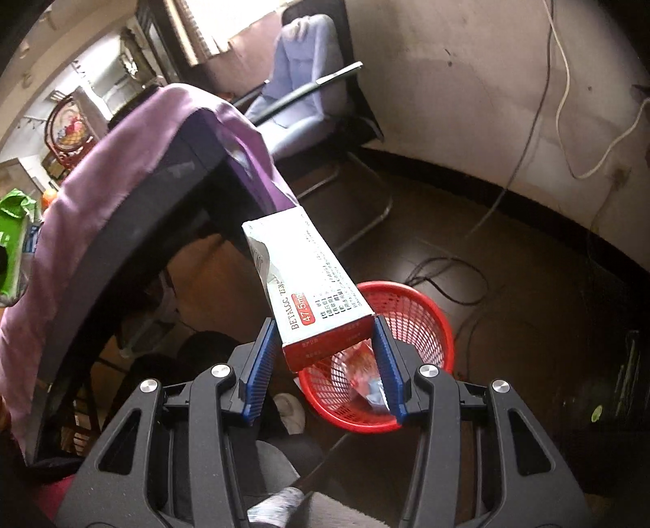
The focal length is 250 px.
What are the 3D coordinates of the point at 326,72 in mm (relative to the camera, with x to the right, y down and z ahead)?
(0, -468, 495)

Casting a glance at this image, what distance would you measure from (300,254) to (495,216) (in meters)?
0.959

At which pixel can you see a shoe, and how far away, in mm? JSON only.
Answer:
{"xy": [291, 412], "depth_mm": 610}

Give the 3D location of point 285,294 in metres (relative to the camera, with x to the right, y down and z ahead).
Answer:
(-0.019, 0.016, 0.117)

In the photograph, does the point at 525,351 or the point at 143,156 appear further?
the point at 525,351

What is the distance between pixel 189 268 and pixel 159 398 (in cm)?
137.4

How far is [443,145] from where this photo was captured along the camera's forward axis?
0.789m

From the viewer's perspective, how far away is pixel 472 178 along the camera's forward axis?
0.798 metres

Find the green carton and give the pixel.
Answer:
[14, 240]

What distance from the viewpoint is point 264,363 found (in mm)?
89

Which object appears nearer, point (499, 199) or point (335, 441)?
point (335, 441)

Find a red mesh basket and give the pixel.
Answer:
[423,321]

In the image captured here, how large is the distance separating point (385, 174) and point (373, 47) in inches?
24.12

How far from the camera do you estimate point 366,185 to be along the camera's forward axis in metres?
1.111

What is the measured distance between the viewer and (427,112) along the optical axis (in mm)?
724

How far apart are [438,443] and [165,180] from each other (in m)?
0.292

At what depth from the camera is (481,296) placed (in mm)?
673

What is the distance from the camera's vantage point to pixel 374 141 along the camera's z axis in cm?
103.9

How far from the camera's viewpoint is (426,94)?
664 mm

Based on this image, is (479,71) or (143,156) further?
(479,71)
